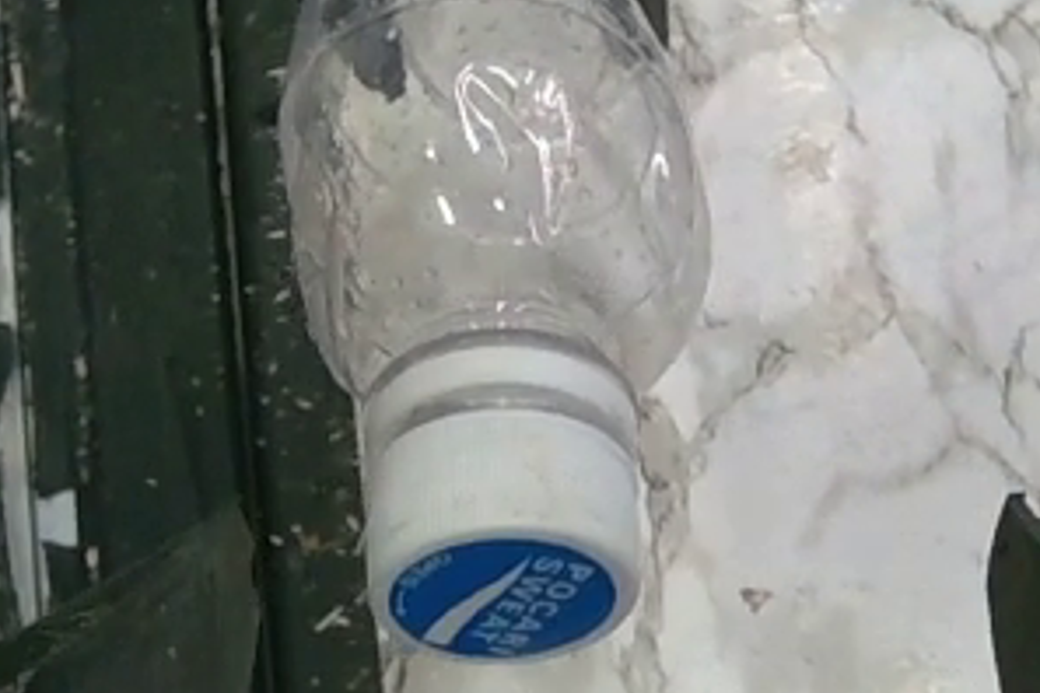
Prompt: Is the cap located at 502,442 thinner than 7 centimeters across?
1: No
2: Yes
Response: 2: Yes

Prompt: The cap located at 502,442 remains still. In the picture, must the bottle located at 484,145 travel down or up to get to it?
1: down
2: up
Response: 1: down

